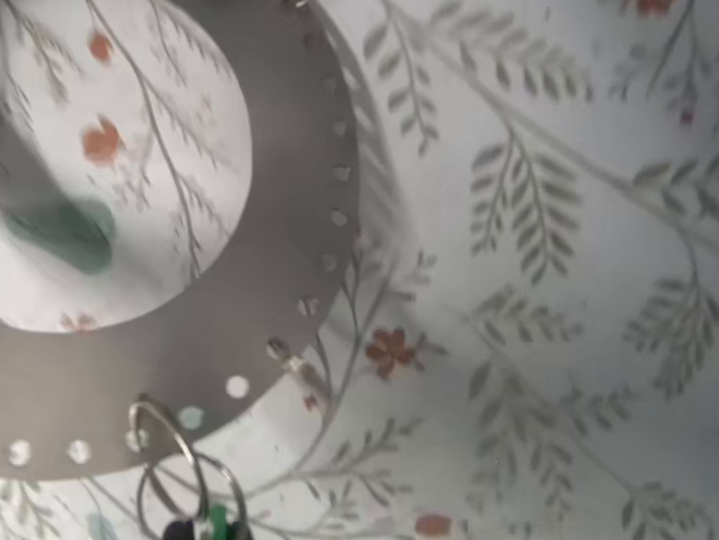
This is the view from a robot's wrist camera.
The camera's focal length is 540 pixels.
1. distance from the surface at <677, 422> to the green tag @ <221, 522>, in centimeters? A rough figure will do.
14 cm
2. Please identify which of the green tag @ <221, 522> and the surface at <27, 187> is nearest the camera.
the green tag @ <221, 522>
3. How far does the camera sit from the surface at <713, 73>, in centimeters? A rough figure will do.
17 cm
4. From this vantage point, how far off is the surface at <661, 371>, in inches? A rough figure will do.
7 in
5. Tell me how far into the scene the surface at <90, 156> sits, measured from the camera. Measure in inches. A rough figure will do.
5 in
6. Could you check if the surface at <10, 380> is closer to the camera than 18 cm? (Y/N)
Y
